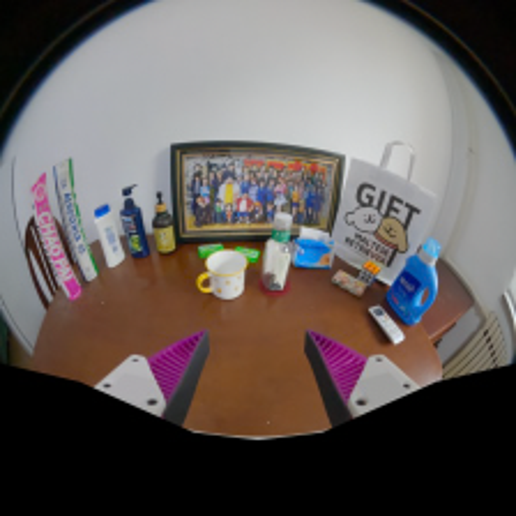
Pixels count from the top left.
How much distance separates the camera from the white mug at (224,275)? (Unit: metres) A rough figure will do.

0.43 metres.

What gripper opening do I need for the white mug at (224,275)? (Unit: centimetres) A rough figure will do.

8 centimetres.

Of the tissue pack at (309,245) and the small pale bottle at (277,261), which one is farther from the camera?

The tissue pack.

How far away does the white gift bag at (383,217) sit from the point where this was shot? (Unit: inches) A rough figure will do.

20 inches.

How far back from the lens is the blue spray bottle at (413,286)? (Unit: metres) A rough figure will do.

0.41 metres.

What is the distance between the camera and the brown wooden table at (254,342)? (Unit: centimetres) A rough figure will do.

40 centimetres.

